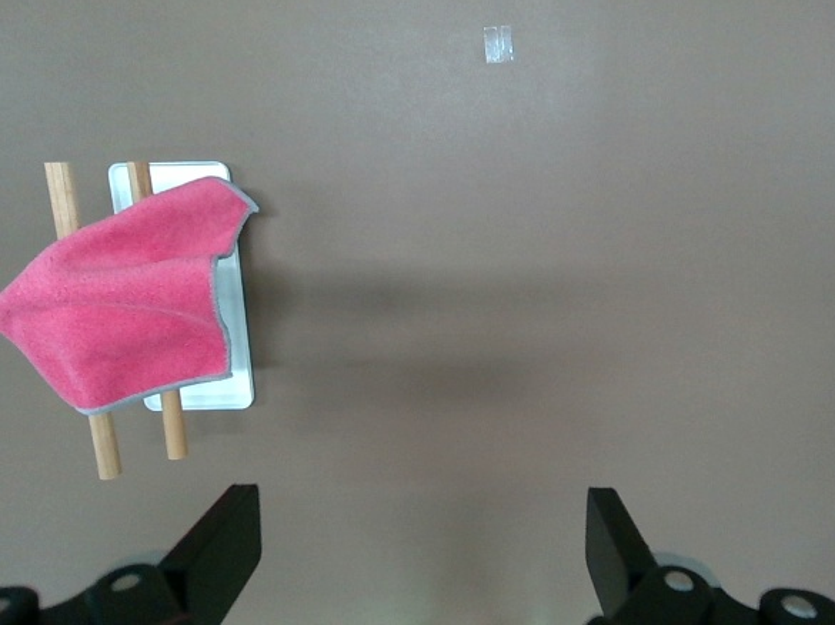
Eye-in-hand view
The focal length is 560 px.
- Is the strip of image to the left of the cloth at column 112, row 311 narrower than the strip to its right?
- yes
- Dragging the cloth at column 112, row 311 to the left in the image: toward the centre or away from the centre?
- away from the centre
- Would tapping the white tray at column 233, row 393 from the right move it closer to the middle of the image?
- no
